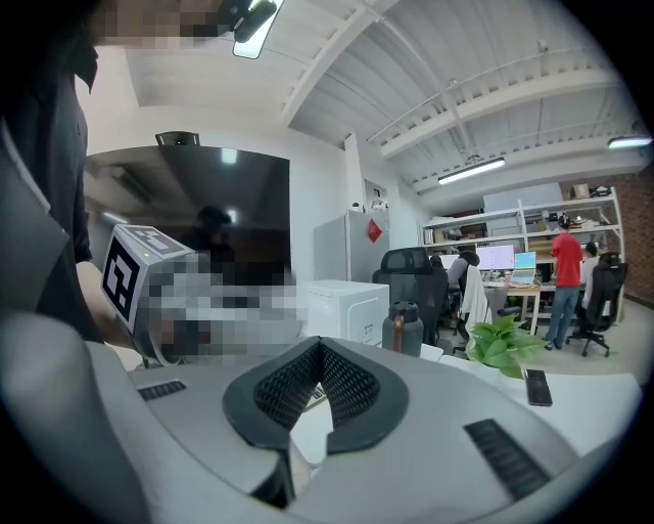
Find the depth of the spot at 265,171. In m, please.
0.71 m.

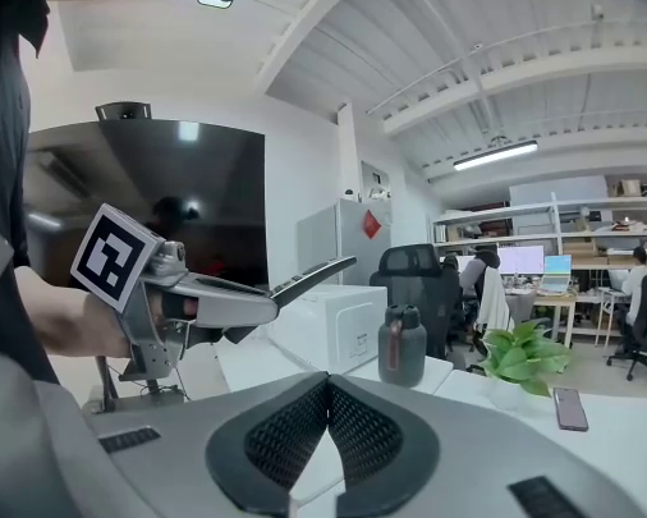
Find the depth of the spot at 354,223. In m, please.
1.18 m.

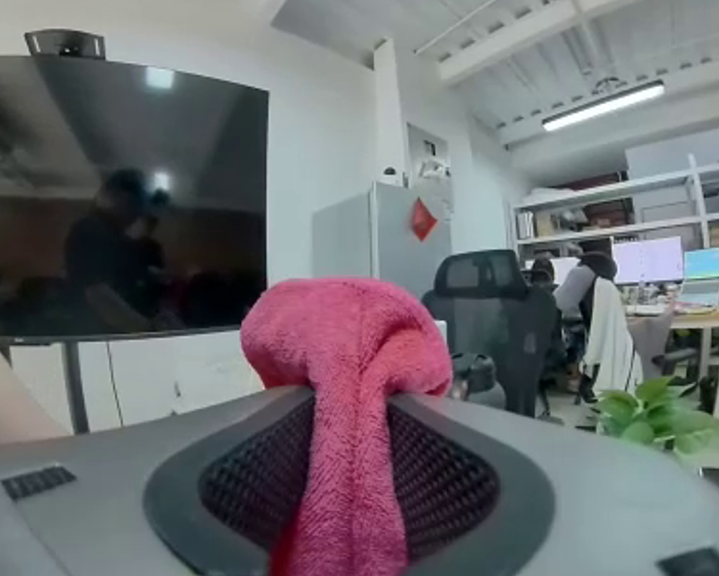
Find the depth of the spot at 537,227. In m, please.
2.76 m.

